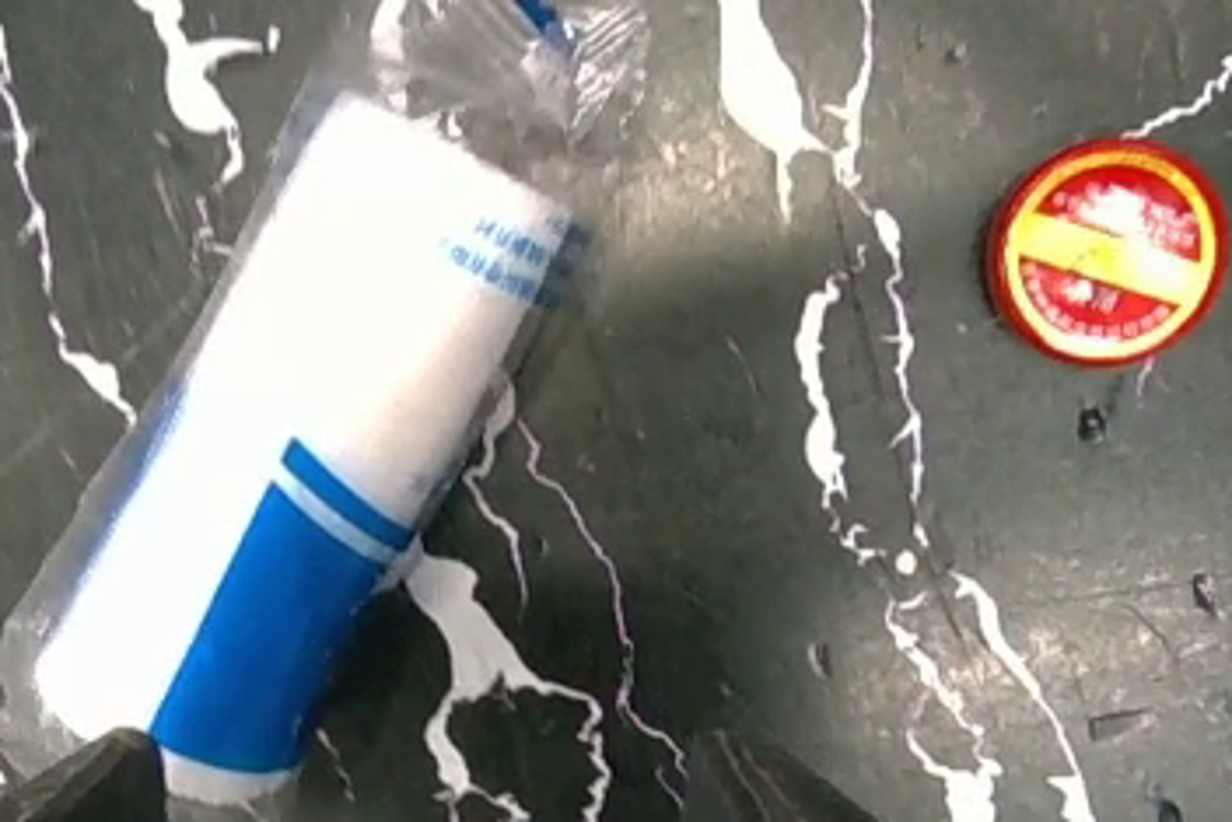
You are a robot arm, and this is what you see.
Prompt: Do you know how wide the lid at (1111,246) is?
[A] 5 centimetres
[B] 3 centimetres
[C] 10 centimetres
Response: B

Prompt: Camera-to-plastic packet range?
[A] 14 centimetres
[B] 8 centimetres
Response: A

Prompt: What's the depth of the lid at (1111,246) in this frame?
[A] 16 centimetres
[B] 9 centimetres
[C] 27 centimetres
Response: A

